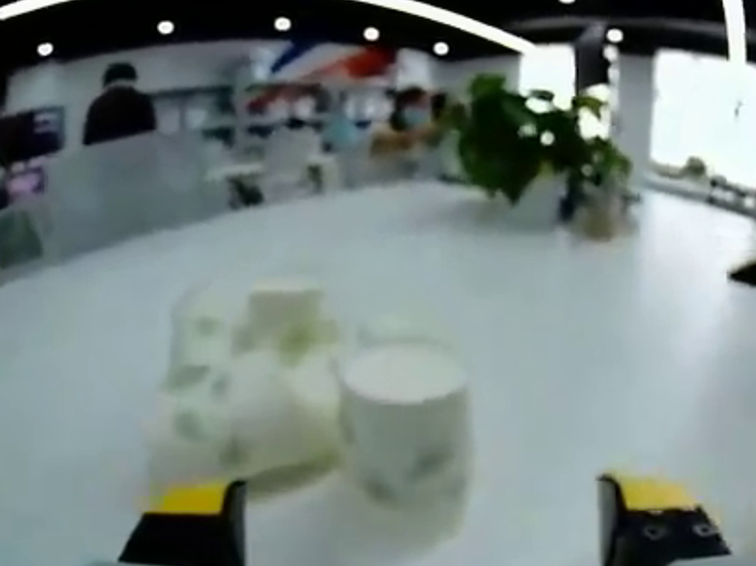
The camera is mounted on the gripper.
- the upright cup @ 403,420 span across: 51 millimeters.
